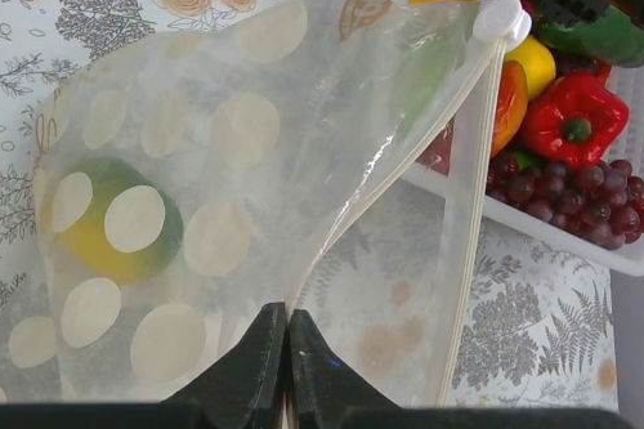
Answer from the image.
The red pepper at [577, 119] is roughly 6.7 cm across.
